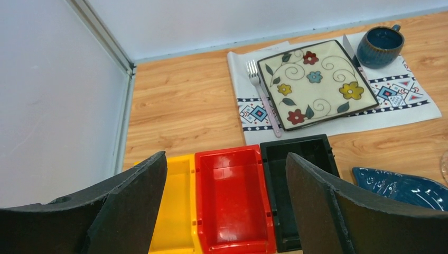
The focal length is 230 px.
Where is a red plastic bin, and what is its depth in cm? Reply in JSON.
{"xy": [235, 227], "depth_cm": 42.7}
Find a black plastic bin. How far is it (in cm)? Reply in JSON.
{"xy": [311, 147], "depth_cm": 42.7}
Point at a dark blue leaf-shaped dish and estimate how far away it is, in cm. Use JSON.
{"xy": [412, 190], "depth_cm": 38.8}
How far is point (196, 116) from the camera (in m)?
0.557
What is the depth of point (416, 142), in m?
0.451
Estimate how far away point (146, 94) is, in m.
0.615
